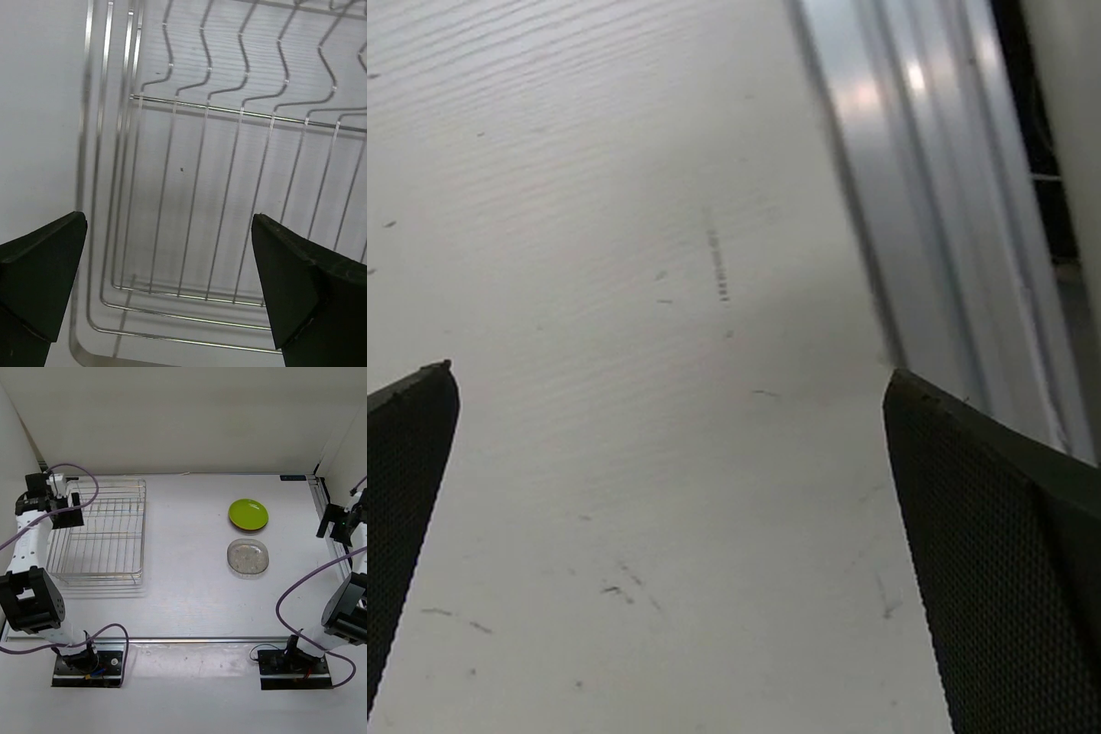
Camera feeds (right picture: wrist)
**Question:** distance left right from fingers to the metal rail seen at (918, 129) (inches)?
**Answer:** 3.6in to the right

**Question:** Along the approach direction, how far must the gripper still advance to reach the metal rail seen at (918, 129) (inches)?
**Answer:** 5.8in

